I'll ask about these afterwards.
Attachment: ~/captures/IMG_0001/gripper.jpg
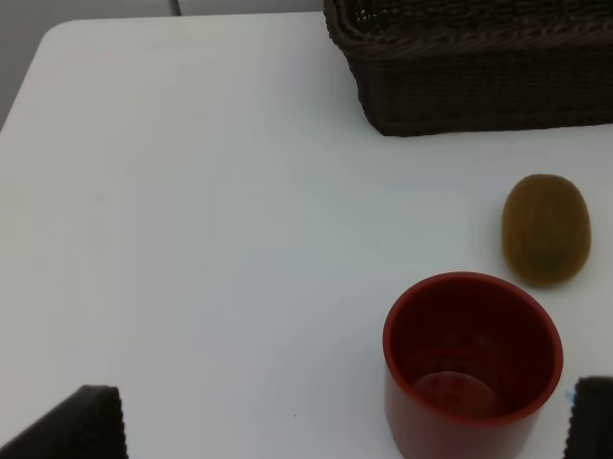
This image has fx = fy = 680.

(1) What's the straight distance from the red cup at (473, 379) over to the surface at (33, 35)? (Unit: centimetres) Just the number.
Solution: 57.2
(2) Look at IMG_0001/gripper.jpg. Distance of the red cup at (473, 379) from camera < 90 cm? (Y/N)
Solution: Y
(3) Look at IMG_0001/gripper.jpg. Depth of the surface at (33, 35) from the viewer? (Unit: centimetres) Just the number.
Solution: 71.8
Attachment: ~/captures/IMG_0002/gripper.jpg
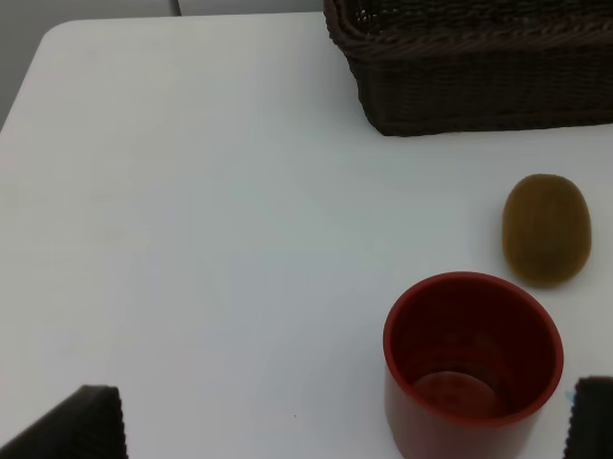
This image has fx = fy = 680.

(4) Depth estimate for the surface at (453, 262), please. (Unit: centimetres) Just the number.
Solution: 46.8
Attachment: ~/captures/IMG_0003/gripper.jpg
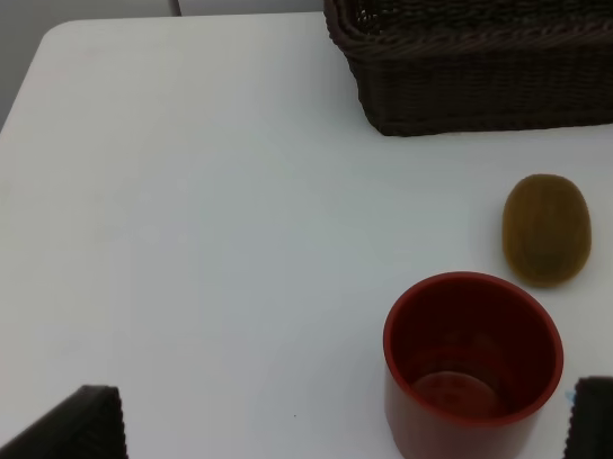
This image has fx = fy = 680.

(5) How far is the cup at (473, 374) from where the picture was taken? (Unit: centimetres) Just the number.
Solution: 39.5
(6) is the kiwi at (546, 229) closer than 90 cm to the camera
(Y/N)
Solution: Y
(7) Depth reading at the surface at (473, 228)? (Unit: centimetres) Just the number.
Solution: 48.8
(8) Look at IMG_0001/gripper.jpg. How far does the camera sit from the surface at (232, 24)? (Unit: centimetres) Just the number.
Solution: 66.9
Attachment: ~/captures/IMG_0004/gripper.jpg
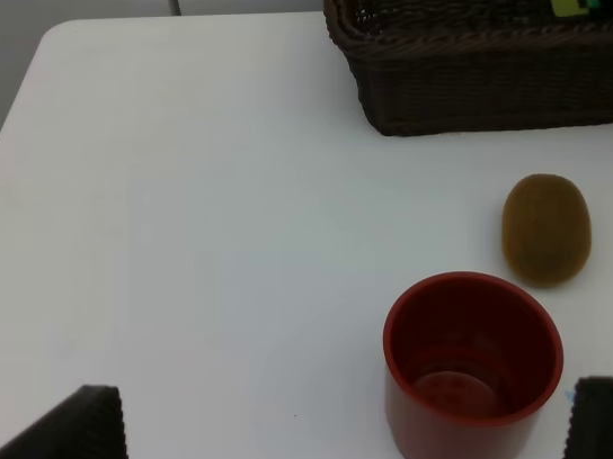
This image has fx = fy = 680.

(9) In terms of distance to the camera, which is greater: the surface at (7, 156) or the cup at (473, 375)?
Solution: surface at (7, 156)
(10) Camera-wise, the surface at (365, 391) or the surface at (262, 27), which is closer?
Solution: surface at (365, 391)
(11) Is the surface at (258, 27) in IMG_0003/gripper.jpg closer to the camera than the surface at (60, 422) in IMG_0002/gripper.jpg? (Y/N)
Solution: N
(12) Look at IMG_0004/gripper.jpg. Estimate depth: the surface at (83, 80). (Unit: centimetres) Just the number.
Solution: 62.0
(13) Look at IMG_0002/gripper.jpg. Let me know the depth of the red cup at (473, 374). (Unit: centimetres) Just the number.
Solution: 39.5
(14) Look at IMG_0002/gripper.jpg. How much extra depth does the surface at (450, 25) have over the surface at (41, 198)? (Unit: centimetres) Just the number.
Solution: 10.8
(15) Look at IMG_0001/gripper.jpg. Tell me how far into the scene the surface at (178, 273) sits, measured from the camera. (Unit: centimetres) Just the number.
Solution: 47.4
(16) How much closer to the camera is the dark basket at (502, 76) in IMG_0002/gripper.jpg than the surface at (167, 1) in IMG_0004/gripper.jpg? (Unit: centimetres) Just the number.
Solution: 20.1
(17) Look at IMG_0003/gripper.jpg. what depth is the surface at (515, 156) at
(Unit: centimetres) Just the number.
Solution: 53.1
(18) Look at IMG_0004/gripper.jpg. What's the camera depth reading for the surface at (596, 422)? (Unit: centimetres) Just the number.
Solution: 10.9
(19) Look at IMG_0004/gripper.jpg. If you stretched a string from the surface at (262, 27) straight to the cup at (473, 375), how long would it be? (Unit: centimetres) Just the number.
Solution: 41.2
